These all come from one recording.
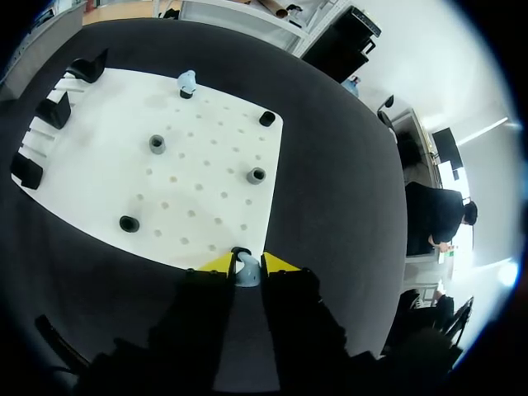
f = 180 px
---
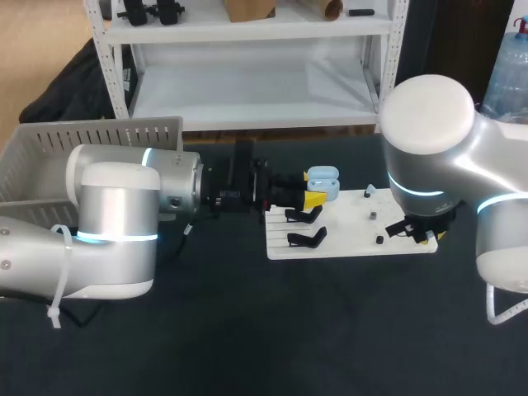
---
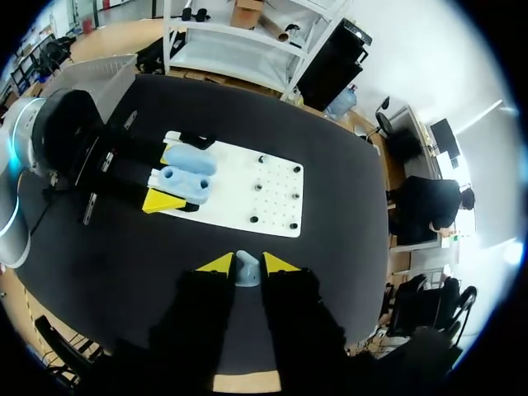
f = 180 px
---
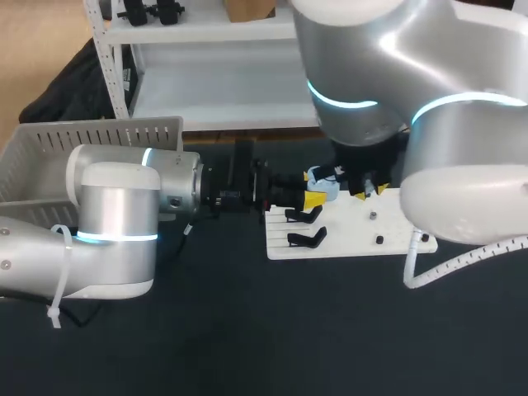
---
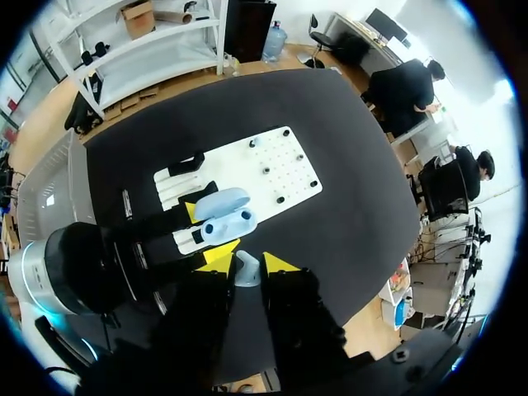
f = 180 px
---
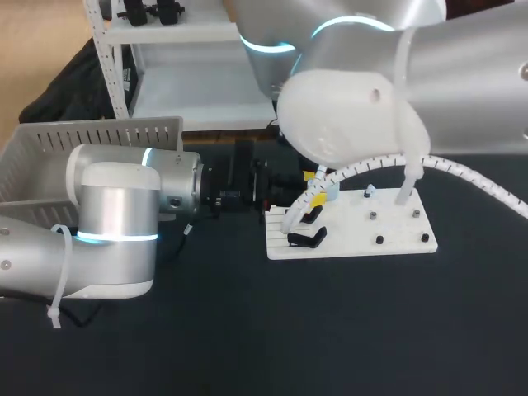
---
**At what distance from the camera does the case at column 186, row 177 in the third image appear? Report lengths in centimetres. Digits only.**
14.2

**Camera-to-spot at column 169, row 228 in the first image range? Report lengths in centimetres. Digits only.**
10.9

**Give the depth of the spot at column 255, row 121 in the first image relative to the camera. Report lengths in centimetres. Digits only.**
15.8

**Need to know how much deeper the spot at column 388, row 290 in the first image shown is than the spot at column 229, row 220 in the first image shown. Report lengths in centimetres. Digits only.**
8.0

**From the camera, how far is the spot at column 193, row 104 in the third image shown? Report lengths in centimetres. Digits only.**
34.5

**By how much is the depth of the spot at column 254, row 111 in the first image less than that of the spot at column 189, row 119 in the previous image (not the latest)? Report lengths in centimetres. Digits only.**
17.2

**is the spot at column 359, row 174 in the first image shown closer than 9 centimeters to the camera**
no

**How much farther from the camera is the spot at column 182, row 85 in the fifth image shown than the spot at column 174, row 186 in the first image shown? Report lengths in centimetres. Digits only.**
108.2

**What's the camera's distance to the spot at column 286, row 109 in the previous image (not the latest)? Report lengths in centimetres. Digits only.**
38.2

